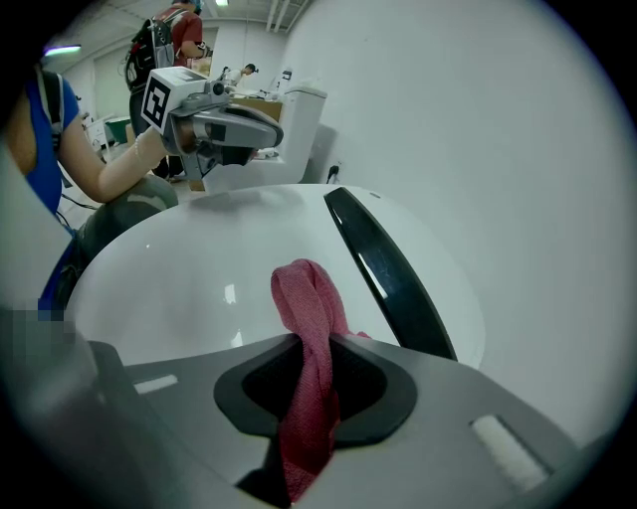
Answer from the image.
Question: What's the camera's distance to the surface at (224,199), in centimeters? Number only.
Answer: 20.8

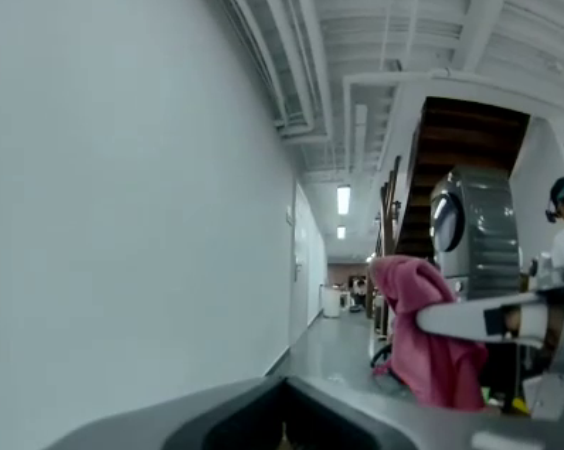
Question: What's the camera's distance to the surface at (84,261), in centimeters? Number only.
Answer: 36.9

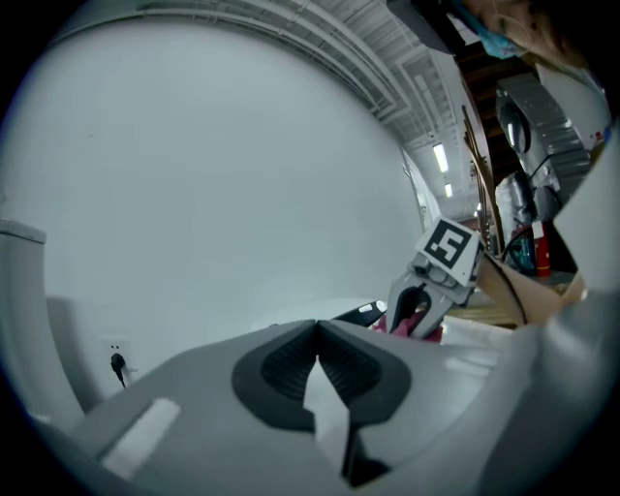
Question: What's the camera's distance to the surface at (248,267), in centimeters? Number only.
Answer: 36.8

